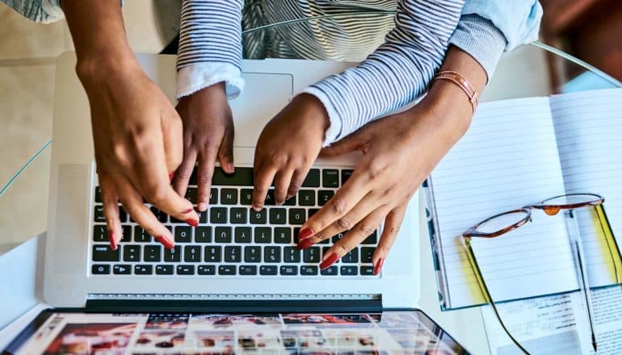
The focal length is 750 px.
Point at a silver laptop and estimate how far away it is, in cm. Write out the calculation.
Pixel: (221, 236)
Opposite edges: (50, 198), (415, 256)
Span in pixels = sqrt((415 - 50)^2 + (256 - 198)^2) = 370 px
Physical span: about 35.4 cm
Distance = focal length * physical span / span in pixels = 750 * 35.4 / 370 = 71.8 cm
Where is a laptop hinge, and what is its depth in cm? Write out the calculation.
Pixel: (234, 306)
Opposite edges: (86, 306), (380, 306)
Span in pixels = 380 - 86 = 294 px
Physical span: about 27.8 cm
Distance = focal length * physical span / span in pixels = 750 * 27.8 / 294 = 70.9 cm
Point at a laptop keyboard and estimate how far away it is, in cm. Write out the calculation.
Pixel: (231, 235)
Opposite edges: (93, 244), (376, 232)
Span in pixels = sqrt((376 - 93)^2 + (244 - 232)^2) = 283 px
Physical span: about 27.1 cm
Distance = focal length * physical span / span in pixels = 750 * 27.1 / 283 = 71.8 cm
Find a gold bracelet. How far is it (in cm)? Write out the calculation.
Pixel: (460, 84)
Opposite edges: (439, 72), (477, 98)
Span in pixels = sqrt((477 - 439)^2 + (98 - 72)^2) = 46 px
Physical span: about 4.3 cm
Distance = focal length * physical span / span in pixels = 750 * 4.3 / 46 = 70.1 cm
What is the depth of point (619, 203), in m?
0.843
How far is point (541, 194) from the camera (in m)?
0.819
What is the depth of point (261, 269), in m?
0.715
